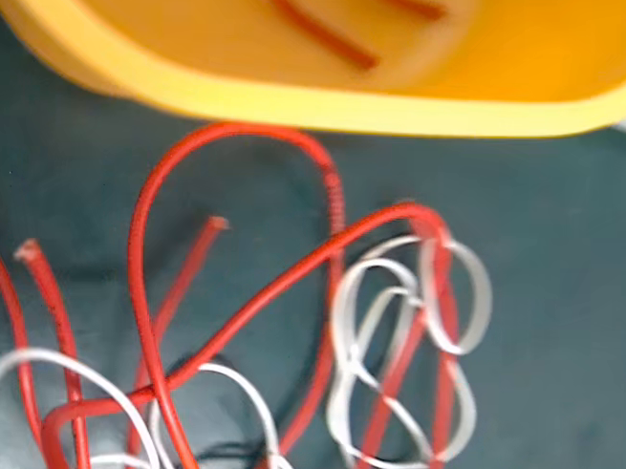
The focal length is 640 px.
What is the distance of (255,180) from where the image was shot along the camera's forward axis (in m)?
0.19

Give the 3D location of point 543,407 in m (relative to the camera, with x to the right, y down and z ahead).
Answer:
(0.073, 0.057, 0.250)

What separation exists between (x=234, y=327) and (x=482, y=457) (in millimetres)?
104

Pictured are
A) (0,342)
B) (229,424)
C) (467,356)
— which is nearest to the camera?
(0,342)

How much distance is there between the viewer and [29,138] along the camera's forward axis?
0.499ft

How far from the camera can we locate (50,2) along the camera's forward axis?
0.09 meters

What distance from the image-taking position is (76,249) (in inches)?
6.29

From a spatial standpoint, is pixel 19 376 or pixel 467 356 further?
pixel 467 356

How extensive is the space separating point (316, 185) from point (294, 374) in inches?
2.04

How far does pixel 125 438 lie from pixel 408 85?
0.12 meters

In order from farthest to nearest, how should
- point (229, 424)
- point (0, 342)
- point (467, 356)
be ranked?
point (467, 356) > point (229, 424) > point (0, 342)

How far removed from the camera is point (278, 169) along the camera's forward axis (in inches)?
7.50

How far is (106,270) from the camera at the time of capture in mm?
164

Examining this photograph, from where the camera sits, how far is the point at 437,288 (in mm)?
219

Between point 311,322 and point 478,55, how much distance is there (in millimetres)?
77

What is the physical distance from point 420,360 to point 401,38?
0.09 meters

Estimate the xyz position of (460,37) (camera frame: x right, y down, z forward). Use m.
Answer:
(0.035, -0.048, 0.207)

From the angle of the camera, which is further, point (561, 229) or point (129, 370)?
point (561, 229)

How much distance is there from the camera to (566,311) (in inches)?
9.88

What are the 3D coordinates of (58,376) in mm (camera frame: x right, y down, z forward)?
(-66, 34, 158)

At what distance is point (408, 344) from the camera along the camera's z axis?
0.22m

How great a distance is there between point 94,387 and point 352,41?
112 mm

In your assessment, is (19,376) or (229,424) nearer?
(19,376)
